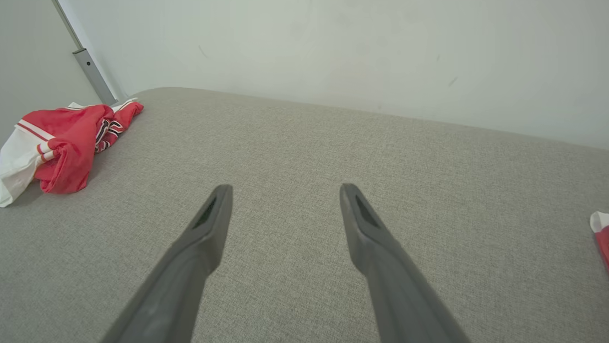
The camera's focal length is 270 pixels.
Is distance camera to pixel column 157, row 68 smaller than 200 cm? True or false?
True

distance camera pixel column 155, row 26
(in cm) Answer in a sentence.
Pixel column 155, row 26 is at a depth of 65.6 cm.

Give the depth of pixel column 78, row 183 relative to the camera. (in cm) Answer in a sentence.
The photo places pixel column 78, row 183 at a depth of 30.0 cm.

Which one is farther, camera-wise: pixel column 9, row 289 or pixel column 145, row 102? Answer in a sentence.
Comparing pixel column 145, row 102 and pixel column 9, row 289, the more distant object is pixel column 145, row 102.

